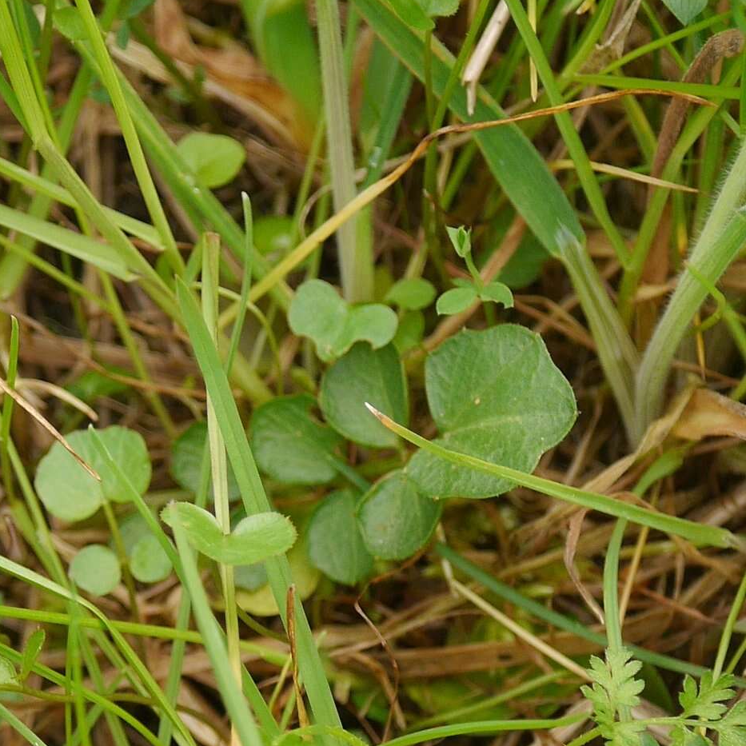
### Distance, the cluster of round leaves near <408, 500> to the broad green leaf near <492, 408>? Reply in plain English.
They're about 1.5 centimeters apart.

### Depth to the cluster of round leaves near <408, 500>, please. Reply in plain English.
Estimated at 21.2 centimeters.

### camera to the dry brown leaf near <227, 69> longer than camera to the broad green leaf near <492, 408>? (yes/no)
Yes.

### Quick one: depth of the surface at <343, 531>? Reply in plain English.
Somewhere near 22.0 centimeters.

